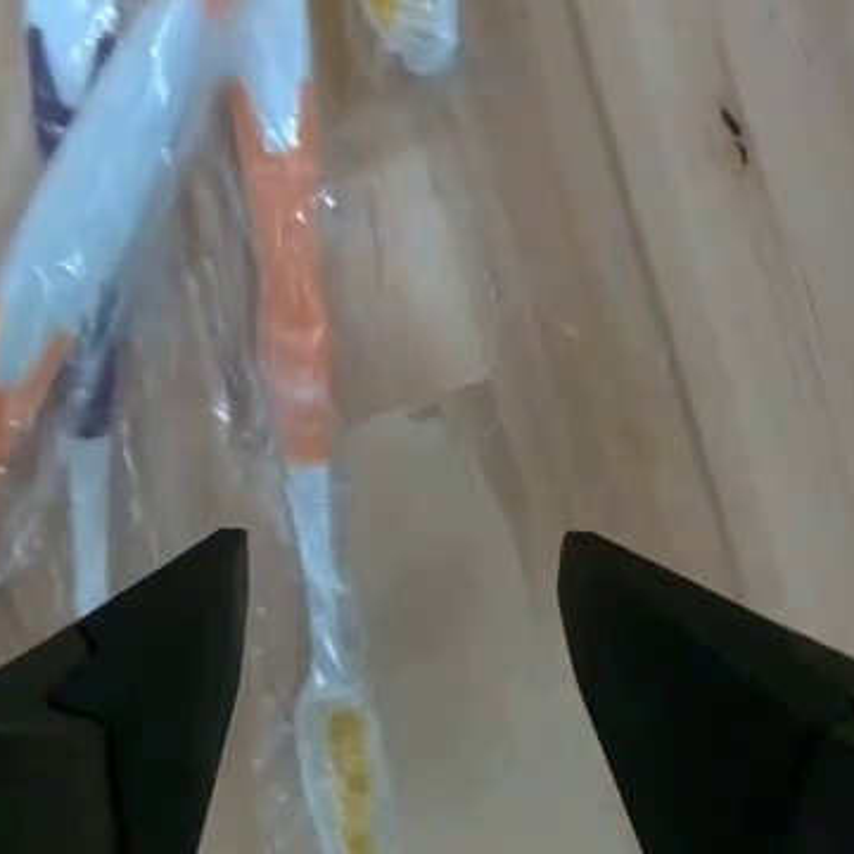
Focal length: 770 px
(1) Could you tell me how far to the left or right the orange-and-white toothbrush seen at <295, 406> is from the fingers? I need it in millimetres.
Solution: 17mm left.
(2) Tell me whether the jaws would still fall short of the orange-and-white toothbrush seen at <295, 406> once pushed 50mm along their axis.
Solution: No.
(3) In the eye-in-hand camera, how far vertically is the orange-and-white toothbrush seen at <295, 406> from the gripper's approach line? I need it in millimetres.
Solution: 15mm up.
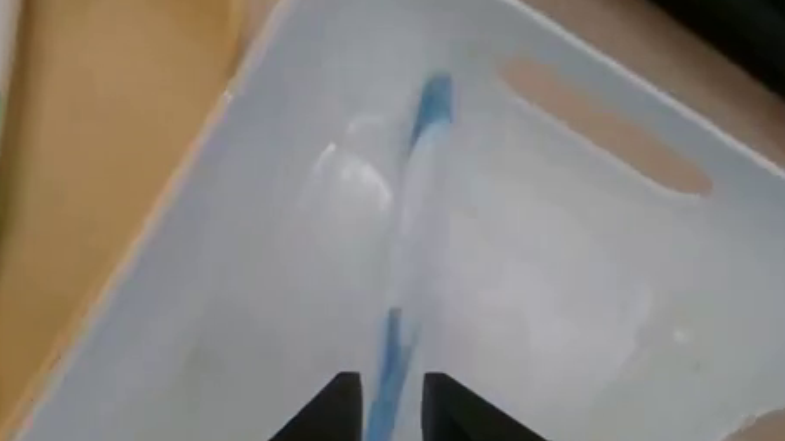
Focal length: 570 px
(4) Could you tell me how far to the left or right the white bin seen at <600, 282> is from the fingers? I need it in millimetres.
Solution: 75mm right.
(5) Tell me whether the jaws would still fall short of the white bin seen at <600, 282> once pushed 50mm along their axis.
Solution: Yes.
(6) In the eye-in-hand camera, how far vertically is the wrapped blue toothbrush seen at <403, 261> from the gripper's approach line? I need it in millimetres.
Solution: 3mm up.
